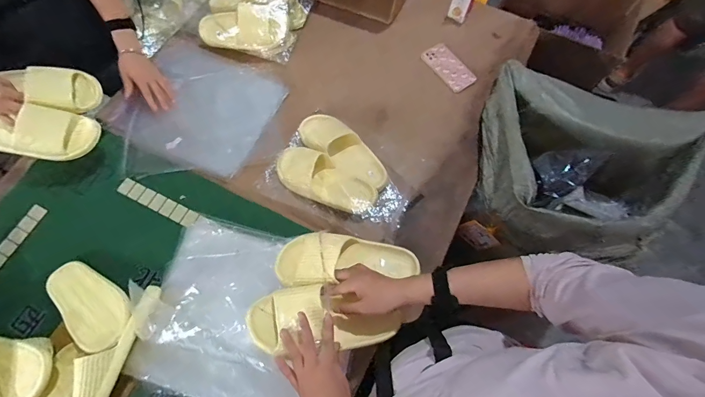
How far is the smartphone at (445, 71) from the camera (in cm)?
92.7
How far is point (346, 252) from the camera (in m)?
0.54
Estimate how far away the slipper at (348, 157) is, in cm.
81.0
